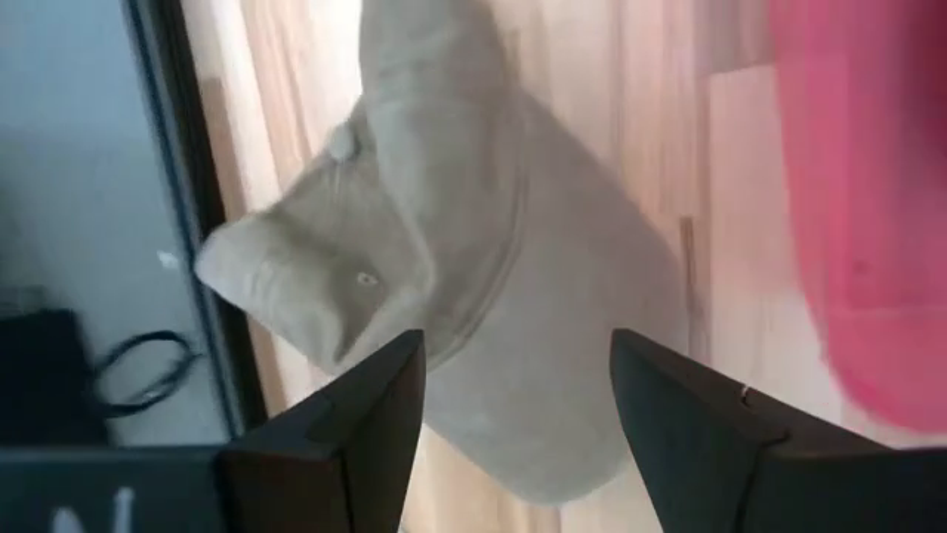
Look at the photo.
Under 10 cm from my fingertips to the tan hat at pixel (487, 267)? Write 1 for yes and 0 for no. Answer: 1
